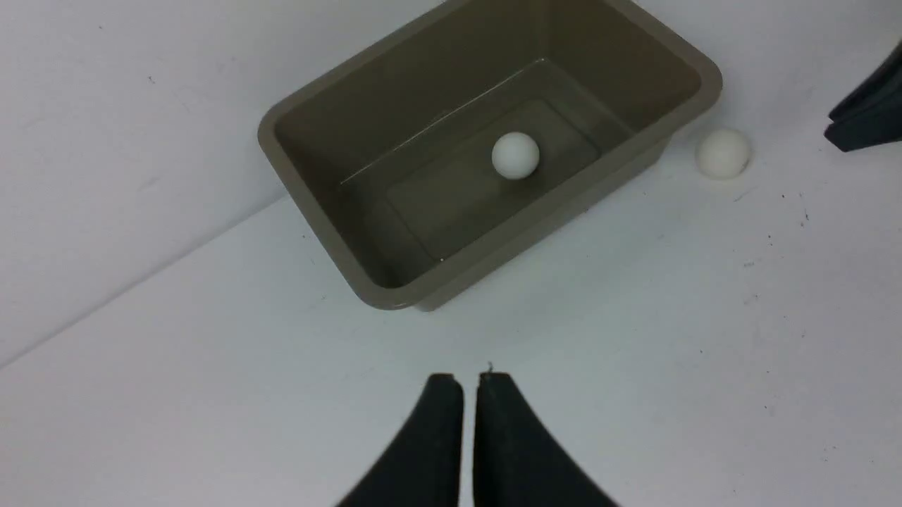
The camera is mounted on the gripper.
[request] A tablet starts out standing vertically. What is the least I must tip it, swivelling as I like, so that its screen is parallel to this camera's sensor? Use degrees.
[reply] 58
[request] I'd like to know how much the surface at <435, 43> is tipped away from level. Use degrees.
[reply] 87
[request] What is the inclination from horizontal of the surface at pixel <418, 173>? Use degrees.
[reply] 0
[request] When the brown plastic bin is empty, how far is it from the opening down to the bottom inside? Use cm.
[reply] 9.8
